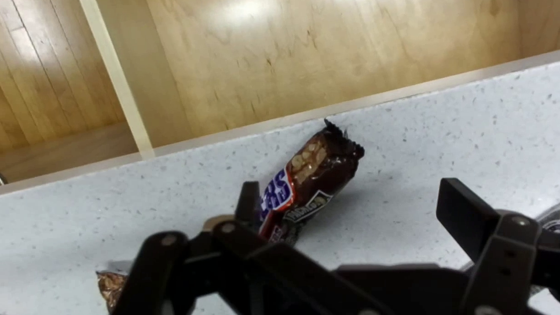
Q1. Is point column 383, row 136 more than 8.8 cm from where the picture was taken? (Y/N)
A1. Y

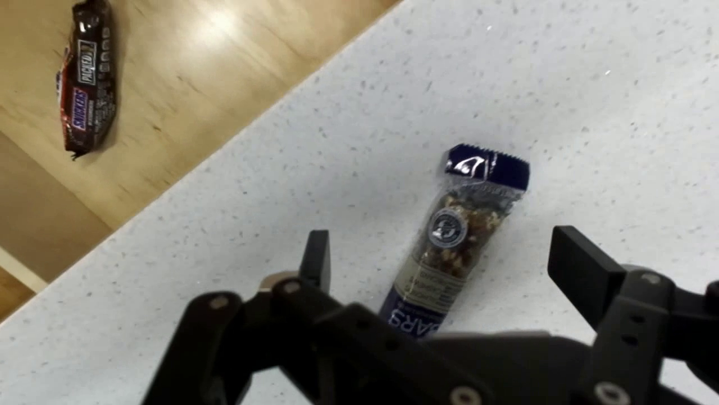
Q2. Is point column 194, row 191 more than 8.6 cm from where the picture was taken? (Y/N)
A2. Y

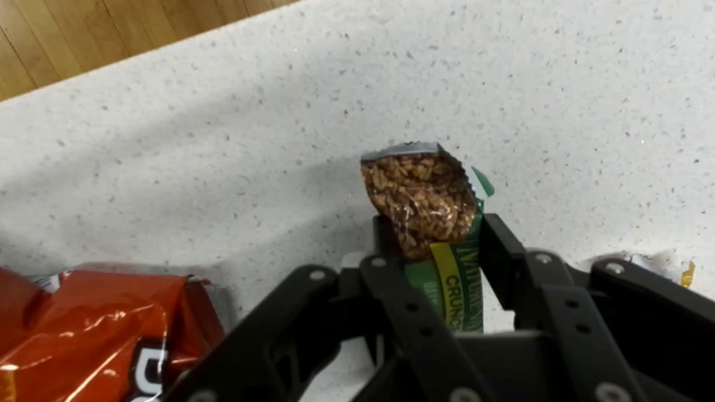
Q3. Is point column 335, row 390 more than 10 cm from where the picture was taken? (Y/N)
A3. Y

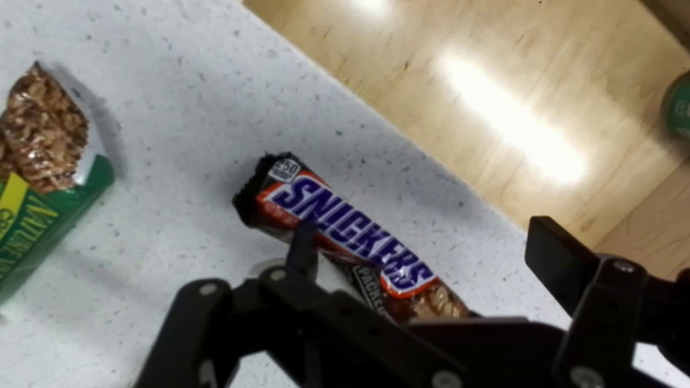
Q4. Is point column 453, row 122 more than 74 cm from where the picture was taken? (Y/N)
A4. N

